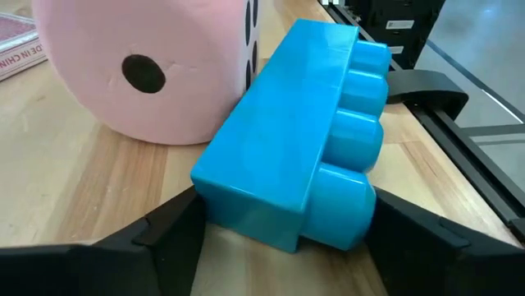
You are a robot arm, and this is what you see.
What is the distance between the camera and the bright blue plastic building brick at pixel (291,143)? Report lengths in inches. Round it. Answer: 4 in
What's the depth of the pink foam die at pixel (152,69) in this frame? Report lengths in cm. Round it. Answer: 10 cm
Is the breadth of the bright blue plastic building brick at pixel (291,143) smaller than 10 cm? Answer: Yes
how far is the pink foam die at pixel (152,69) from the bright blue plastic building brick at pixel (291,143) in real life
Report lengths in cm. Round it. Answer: 6 cm
